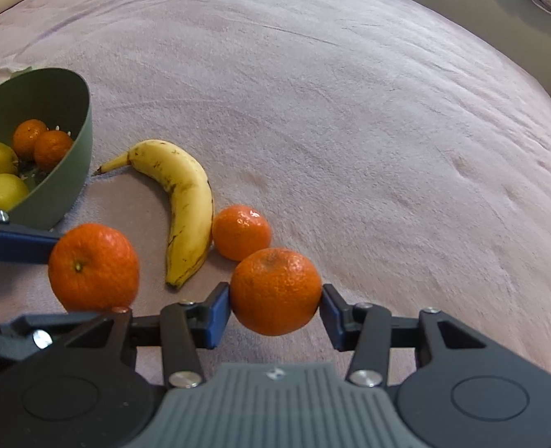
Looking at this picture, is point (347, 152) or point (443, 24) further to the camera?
point (443, 24)

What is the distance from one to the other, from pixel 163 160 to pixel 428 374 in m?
0.261

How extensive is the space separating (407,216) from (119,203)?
28.9 centimetres

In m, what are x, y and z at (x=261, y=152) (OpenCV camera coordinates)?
(-0.014, -0.075, 0.320)

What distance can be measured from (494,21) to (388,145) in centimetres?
200.5

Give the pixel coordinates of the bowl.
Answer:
(74, 138)

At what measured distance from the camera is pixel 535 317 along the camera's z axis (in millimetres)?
263

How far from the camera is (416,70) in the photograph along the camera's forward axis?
527 millimetres

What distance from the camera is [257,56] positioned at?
0.434 metres

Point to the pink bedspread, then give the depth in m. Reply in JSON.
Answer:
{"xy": [321, 84], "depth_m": 0.418}

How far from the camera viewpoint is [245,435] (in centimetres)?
4.0

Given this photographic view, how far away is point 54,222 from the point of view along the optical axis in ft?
0.714

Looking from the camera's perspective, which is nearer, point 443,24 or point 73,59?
point 73,59

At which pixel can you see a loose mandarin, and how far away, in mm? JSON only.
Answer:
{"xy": [241, 232], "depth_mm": 233}

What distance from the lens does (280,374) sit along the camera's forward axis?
0.056 metres

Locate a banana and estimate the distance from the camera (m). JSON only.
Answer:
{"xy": [182, 204], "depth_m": 0.243}

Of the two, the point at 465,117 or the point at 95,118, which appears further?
the point at 465,117

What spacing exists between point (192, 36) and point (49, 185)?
401 millimetres

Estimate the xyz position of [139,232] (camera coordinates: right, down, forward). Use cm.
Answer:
(-11.8, 0.8, 25.0)

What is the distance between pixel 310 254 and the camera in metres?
0.267

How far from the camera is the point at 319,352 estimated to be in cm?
22.0
